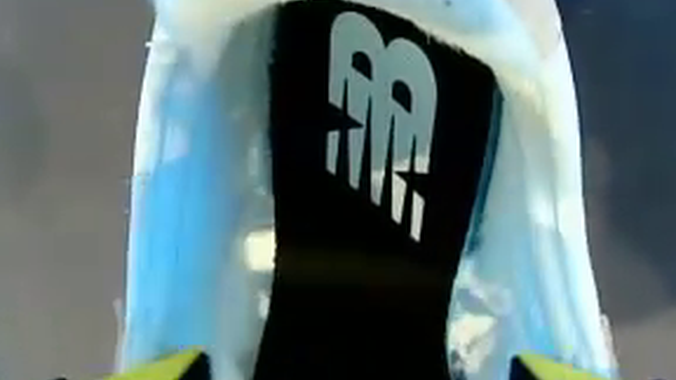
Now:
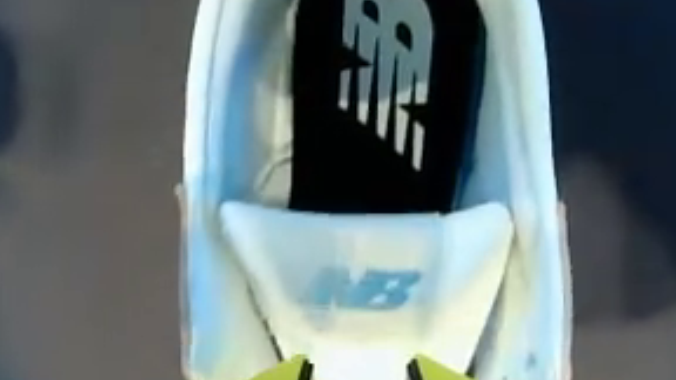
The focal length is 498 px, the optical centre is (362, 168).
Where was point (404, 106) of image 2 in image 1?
[402, 174]
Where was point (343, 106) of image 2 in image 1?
[332, 170]
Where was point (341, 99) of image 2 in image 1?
[329, 163]
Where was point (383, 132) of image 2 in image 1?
[378, 199]
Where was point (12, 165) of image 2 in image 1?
out of view
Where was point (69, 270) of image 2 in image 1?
[49, 306]
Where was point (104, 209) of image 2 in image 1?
[79, 247]
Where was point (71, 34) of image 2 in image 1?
[29, 61]
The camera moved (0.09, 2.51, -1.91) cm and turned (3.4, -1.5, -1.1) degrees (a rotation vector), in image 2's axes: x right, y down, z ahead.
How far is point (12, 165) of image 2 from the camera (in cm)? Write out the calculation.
Same point in image 1: out of view, so can't triangulate
Depth by eye: about 21.7 cm
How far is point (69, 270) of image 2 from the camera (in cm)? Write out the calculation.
Same point in image 1: (49, 306)
Lens distortion: too large to triangulate
Depth by eye: about 23.1 cm
